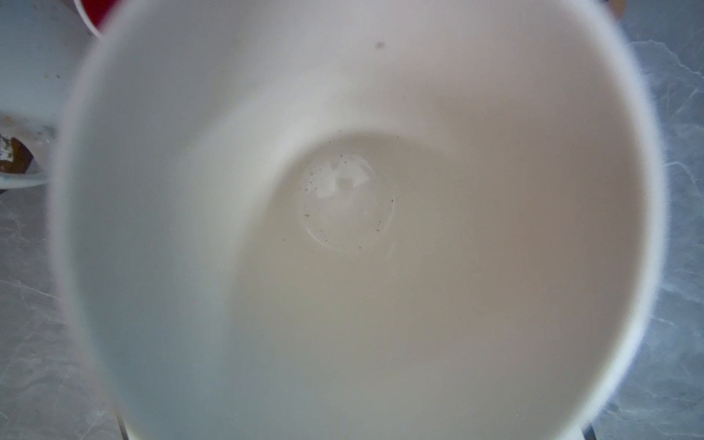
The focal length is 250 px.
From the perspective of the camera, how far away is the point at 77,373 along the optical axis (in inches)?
8.26

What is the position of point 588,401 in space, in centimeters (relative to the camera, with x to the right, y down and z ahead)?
(4.9, 3.5, 4.9)

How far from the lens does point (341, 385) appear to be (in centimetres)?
7.3

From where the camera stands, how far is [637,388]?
8.75 inches

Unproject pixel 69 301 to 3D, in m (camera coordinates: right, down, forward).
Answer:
(-0.052, 0.015, 0.046)

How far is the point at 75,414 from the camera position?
0.686 feet

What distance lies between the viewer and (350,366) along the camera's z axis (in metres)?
0.081

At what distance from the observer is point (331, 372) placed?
7.3 cm

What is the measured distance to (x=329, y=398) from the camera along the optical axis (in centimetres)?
6.7

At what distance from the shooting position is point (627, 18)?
0.229 m

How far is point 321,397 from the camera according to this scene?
6.7 centimetres
